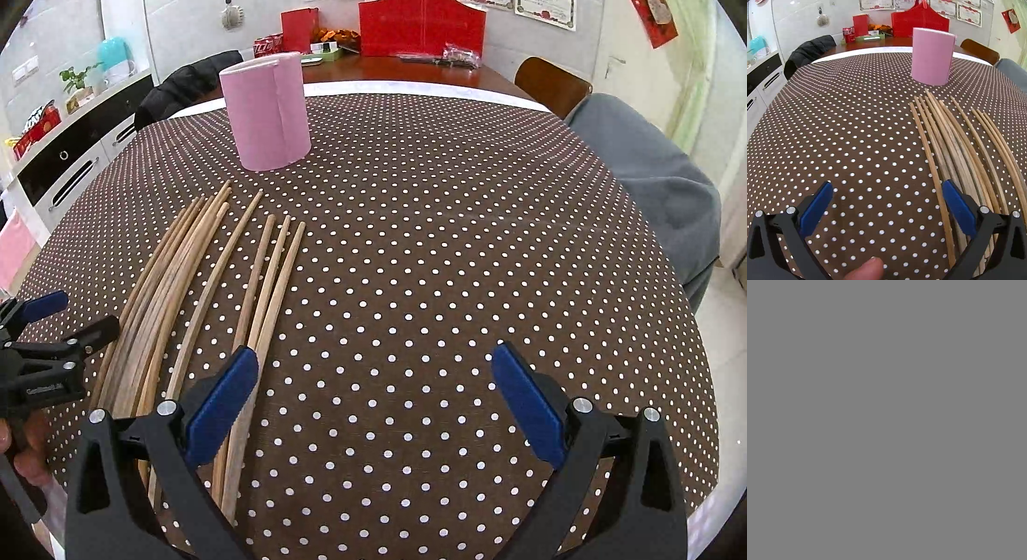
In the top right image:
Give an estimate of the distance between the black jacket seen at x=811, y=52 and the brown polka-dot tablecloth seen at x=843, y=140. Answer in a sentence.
The estimated distance from the brown polka-dot tablecloth seen at x=843, y=140 to the black jacket seen at x=811, y=52 is 690 millimeters.
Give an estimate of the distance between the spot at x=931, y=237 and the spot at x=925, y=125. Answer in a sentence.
The estimated distance from the spot at x=925, y=125 to the spot at x=931, y=237 is 128 millimeters.
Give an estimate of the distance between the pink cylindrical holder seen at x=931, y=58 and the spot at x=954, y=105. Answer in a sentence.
The estimated distance from the spot at x=954, y=105 to the pink cylindrical holder seen at x=931, y=58 is 92 millimeters.
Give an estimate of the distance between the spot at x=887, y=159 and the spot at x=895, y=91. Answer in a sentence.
The estimated distance from the spot at x=895, y=91 to the spot at x=887, y=159 is 132 millimeters.
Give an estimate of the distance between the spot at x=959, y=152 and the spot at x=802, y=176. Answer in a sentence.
The estimated distance from the spot at x=802, y=176 to the spot at x=959, y=152 is 181 millimeters.
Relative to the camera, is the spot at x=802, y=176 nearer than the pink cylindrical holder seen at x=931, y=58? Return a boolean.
true
